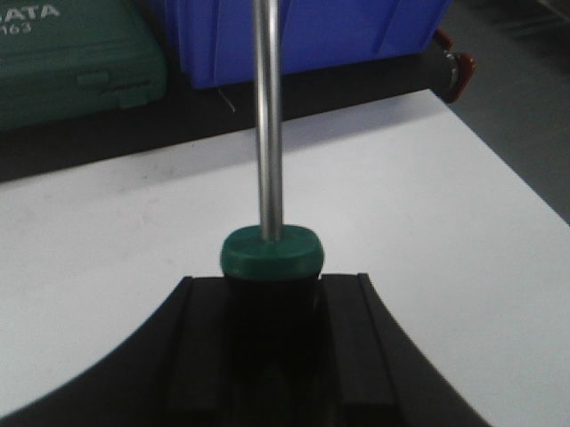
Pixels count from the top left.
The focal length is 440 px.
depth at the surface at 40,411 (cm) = 6.2
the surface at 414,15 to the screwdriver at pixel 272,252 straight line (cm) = 70.7
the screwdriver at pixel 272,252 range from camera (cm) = 10.5
